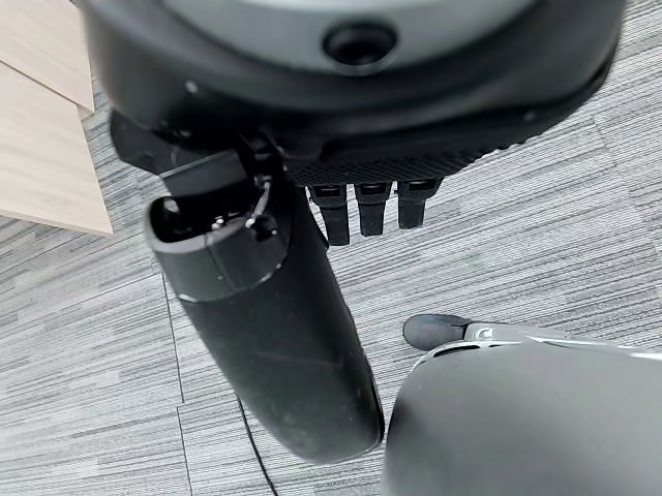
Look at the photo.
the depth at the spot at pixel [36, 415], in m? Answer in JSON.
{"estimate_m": 0.862}
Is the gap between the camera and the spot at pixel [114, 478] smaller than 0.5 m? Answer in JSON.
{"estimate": false}
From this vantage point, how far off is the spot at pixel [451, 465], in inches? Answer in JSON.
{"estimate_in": 3.9}
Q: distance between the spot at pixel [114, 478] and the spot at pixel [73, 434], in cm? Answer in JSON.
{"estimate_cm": 17.3}
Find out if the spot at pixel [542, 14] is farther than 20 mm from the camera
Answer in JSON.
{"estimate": true}
